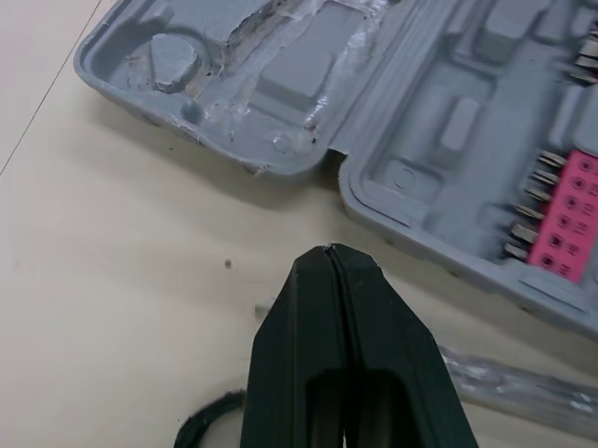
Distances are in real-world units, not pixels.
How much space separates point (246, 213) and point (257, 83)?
0.062 m

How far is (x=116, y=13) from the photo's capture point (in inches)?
7.00

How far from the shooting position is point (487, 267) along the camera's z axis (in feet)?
0.420

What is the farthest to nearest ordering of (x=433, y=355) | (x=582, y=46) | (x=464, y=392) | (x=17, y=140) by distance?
1. (x=17, y=140)
2. (x=582, y=46)
3. (x=464, y=392)
4. (x=433, y=355)

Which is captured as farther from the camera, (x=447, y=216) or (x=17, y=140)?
(x=17, y=140)

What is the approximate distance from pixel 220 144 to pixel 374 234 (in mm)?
74

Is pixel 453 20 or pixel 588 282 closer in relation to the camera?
pixel 588 282

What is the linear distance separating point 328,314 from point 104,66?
0.177m

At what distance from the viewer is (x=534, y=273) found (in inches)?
4.94

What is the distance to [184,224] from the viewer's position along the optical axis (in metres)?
0.166

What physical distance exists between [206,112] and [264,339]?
13.3 cm

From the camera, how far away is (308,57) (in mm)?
172

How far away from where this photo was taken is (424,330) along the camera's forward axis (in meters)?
0.064

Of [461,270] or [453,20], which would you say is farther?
[453,20]

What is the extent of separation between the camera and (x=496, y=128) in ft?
0.474

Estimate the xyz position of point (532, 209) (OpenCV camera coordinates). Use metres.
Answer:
(0.083, -0.005, 0.131)

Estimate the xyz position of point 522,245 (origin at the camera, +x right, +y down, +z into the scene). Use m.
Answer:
(0.080, 0.008, 0.133)

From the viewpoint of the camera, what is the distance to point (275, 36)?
18.1 cm

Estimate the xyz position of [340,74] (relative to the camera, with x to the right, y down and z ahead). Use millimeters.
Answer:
(19, -68, 170)

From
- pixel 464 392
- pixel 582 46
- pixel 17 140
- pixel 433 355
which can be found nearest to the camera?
pixel 433 355

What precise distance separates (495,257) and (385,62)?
9.6 cm

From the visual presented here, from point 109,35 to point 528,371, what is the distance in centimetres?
22.5

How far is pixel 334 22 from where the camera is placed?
0.180 meters
